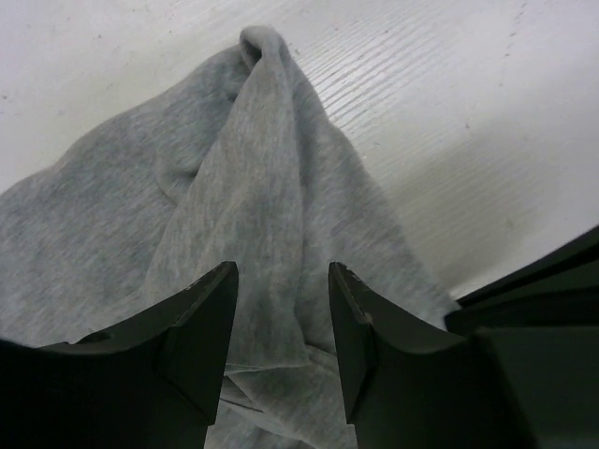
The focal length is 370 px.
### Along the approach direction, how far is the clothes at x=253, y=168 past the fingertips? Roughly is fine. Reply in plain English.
4 centimeters in the pointing direction.

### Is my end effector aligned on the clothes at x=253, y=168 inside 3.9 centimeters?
yep

